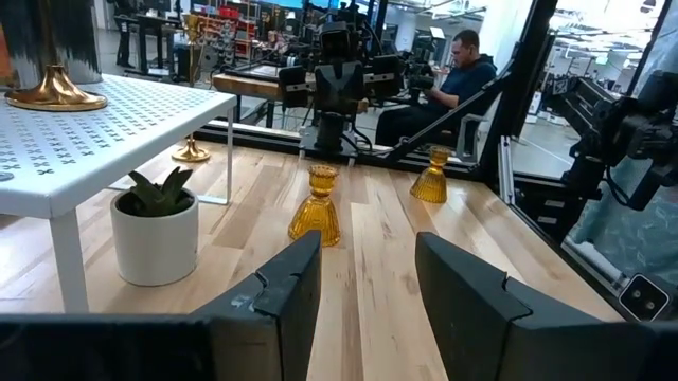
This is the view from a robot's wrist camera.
From the jaws, how far left or right is the potted plant?
Left: 18.9 centimetres.
fingertips to the potted plant, forward component along the approach axis only?
Roughly 20.1 centimetres.
